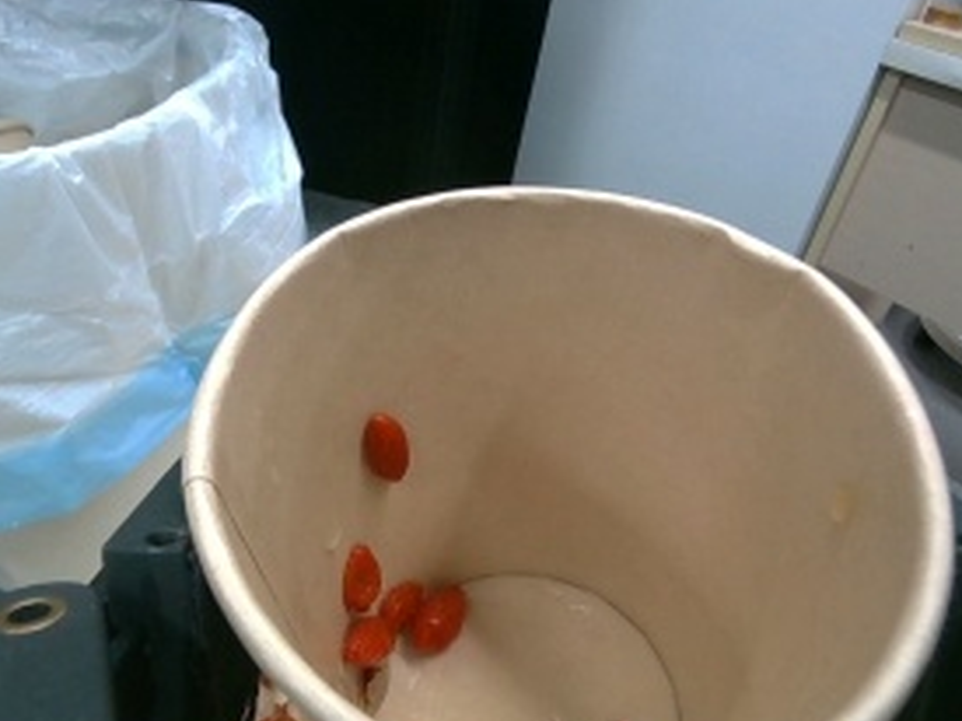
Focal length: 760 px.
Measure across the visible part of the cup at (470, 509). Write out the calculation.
Physical span ≈ 7.0 cm
Opposite edges: (187, 509), (949, 509)
Span in the image = 949 − 187 = 762 px
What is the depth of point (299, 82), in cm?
138.3
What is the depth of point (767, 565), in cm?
10.3
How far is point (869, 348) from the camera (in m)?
0.082
